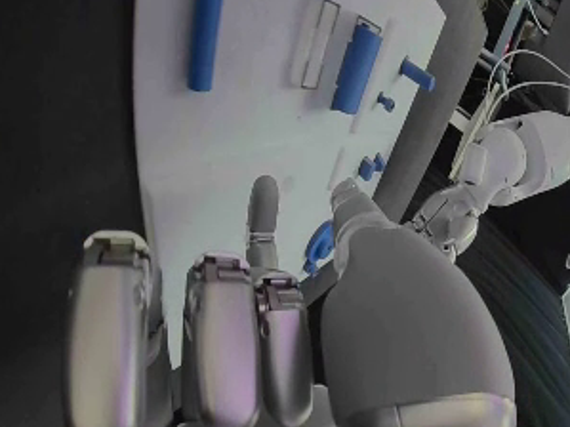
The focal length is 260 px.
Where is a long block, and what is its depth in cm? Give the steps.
Pixel: (359, 65)
Edges: (341, 110), (371, 26)
Size in pixels = sqrt((371 - 341)^2 + (110 - 26)^2) = 89 px
Physical size ≈ 6.0 cm
Depth = focal length * physical size / size in pixels = 260 * 6.0 / 89 = 17.5 cm
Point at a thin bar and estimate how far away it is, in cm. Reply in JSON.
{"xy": [206, 31], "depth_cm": 10.7}
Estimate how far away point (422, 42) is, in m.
0.285
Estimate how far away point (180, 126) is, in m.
0.137
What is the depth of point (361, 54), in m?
0.178
